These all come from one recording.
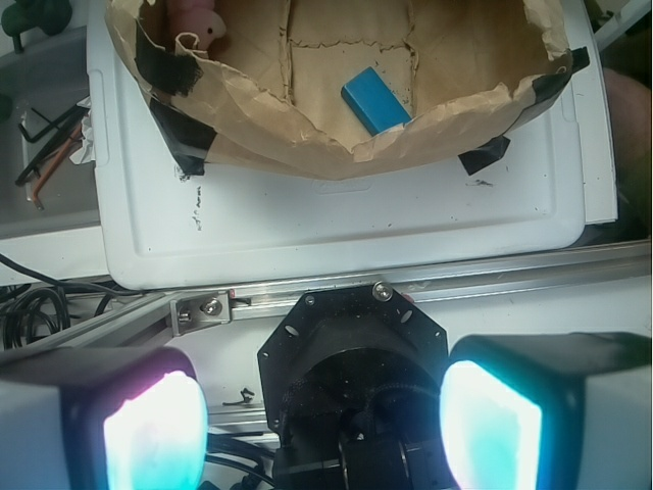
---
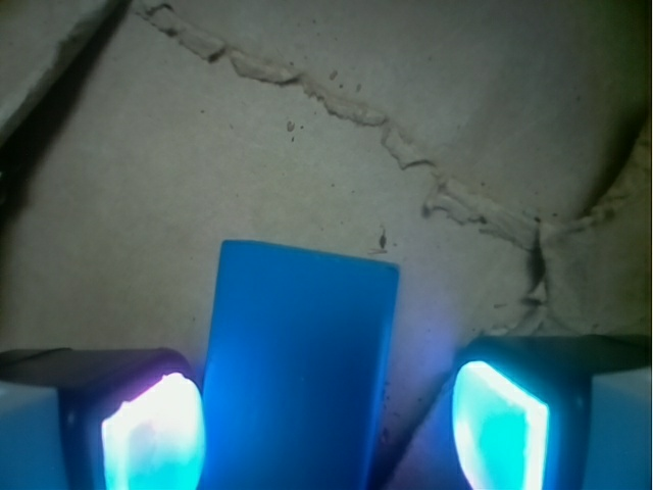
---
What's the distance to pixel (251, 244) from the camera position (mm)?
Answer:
67 mm
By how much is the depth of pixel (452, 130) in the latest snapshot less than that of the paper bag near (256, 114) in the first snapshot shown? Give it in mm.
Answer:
89 mm
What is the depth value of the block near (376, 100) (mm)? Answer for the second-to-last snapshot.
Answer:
268 mm
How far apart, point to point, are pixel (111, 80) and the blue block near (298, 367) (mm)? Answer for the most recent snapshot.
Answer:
74 mm
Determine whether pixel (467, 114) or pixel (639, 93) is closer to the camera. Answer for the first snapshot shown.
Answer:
pixel (467, 114)
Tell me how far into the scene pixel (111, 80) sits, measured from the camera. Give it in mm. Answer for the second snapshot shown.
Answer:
71 mm
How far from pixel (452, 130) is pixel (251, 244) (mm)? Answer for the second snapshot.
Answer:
45 mm
